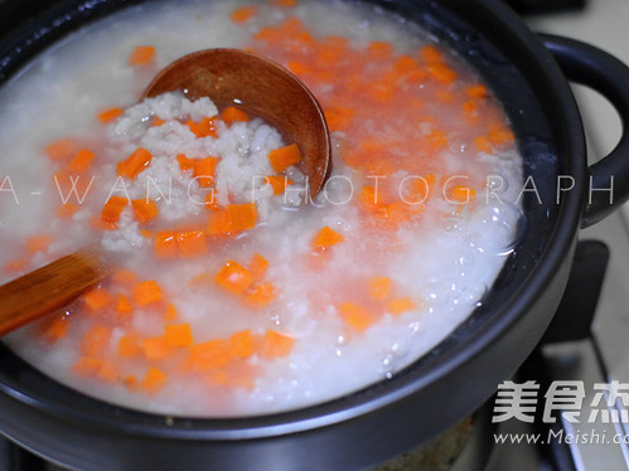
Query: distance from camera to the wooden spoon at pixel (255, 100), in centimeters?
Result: 53.7
